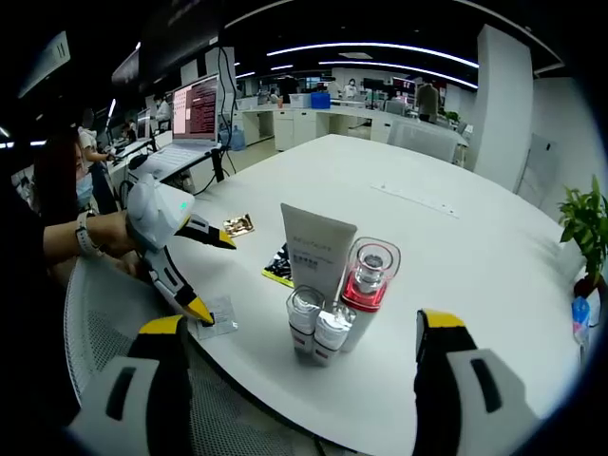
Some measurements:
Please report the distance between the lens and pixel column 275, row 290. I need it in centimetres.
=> 30.3 cm
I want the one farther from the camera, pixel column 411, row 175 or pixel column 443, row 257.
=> pixel column 411, row 175
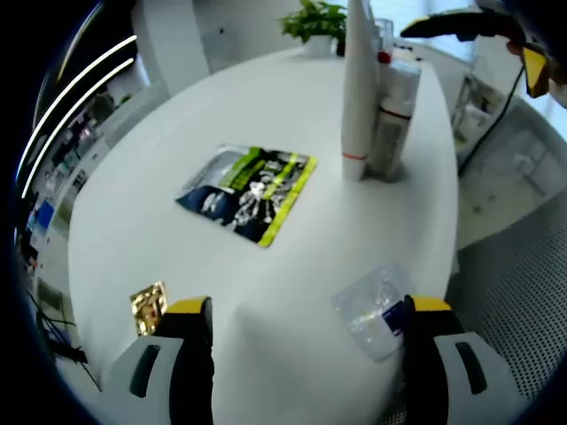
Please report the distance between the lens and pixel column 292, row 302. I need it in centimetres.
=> 13.2 cm
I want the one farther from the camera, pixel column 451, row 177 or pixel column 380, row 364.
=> pixel column 451, row 177
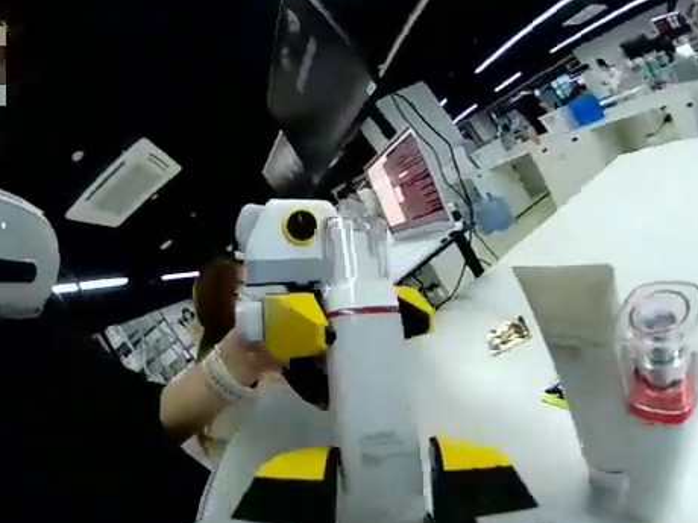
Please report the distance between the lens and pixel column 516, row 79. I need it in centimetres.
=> 434.3 cm
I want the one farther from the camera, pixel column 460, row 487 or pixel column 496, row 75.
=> pixel column 496, row 75
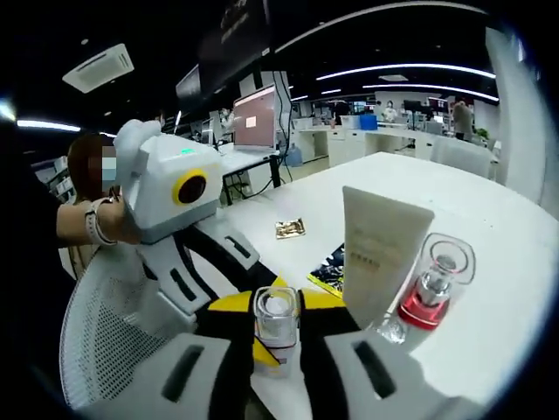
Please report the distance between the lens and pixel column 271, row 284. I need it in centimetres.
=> 13.7 cm
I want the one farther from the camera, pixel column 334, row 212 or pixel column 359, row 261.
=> pixel column 334, row 212
